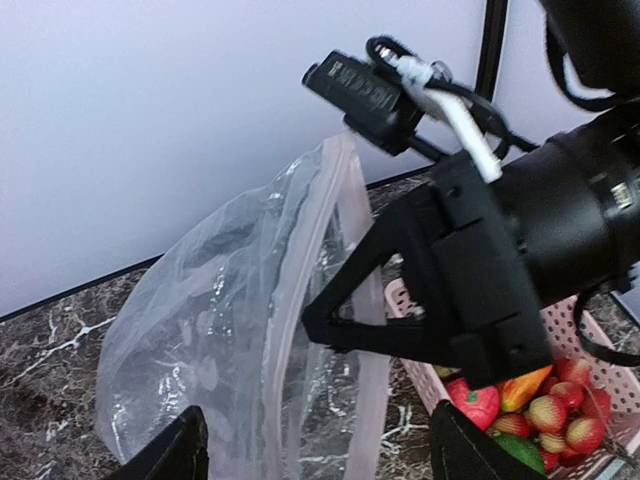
Checking: how far is pixel x=471, y=224 from my camera right now?

Around 8.9 centimetres.

What distance is pixel x=518, y=286 from the camera at?

Around 8.1 centimetres.

How far are pixel x=235, y=113 and pixel x=518, y=286 from each other?

Around 44.9 centimetres.

I need the actual distance from pixel x=436, y=278 to pixel x=471, y=224, not the on-screen one.

Around 2.9 centimetres.

which is nearer, pixel x=310, y=429 or pixel x=235, y=113

Pixel x=310, y=429.

